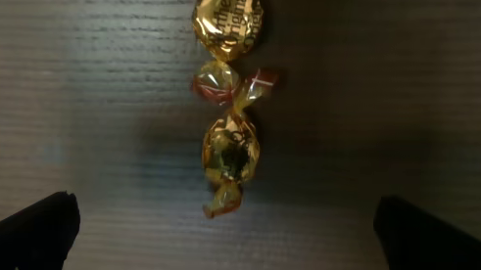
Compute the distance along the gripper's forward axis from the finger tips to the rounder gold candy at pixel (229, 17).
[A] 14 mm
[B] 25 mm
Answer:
B
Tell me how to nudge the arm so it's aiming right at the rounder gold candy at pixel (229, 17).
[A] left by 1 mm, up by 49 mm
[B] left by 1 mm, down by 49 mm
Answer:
A
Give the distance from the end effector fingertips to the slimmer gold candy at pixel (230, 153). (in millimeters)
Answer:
14 mm
